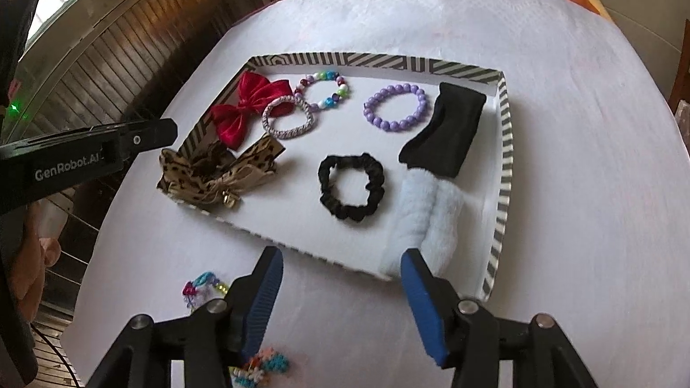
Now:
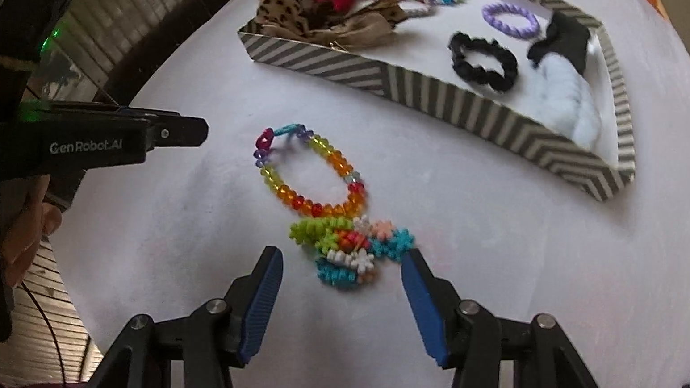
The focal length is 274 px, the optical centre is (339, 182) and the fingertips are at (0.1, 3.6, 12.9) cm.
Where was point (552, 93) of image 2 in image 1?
[398, 228]
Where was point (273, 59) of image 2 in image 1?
[187, 209]
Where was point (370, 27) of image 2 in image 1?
[247, 176]
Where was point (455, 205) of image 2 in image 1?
[318, 333]
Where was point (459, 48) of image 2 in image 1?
[328, 176]
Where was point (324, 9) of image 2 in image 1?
[218, 152]
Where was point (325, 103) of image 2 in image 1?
[226, 252]
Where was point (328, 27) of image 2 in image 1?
[220, 175]
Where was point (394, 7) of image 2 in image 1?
[269, 144]
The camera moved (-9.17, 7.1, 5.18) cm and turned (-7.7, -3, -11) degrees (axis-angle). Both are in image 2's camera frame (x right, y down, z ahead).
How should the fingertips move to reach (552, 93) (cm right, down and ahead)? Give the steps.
In image 1: (398, 228)
Lens distortion: too large to triangulate
Estimated depth ≈ 13.0 cm
Right of the camera ≈ 13.8 cm
Down from the camera ≈ -5.7 cm
Offset = (right, down, depth) - fingertips = (13.8, -5.7, 13.0) - (0.1, 3.6, 12.9) = (13.7, -9.3, 0.1) cm
Between the fingers? no
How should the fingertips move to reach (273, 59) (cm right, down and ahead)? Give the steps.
In image 1: (187, 209)
Lens distortion: too large to triangulate
Estimated depth ≈ 22.3 cm
Right of the camera ≈ -5.9 cm
Down from the camera ≈ -11.0 cm
Offset = (right, down, depth) - fingertips = (-5.9, -11.0, 22.3) - (0.1, 3.6, 12.9) = (-6.0, -14.6, 9.4) cm
Between the fingers? no
